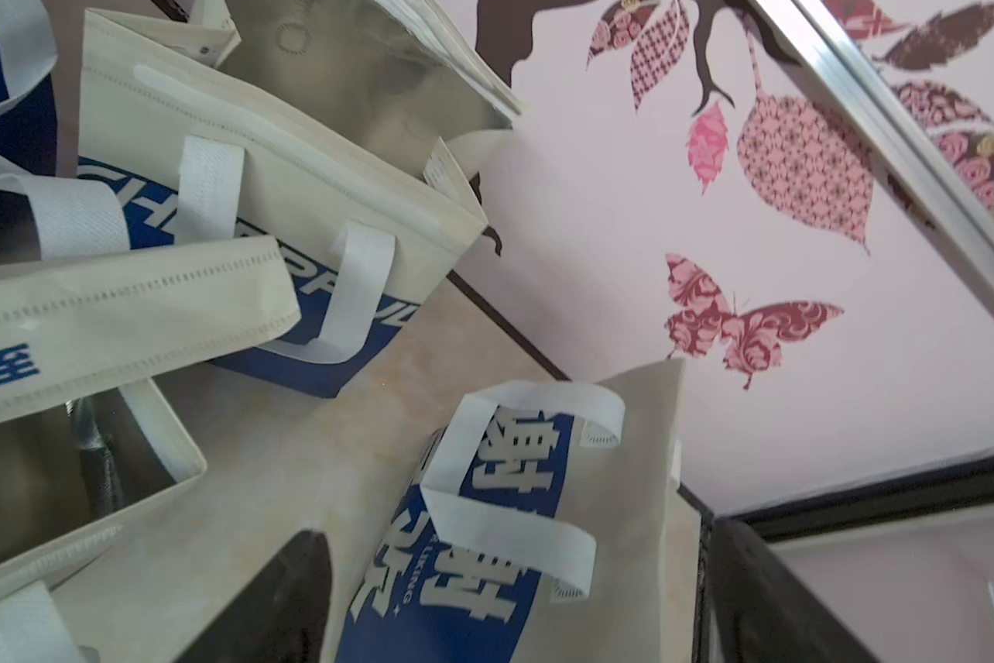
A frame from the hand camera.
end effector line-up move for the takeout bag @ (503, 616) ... 1.0 cm to the left, 20.0 cm down
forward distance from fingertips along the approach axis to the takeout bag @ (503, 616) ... 11.1 cm
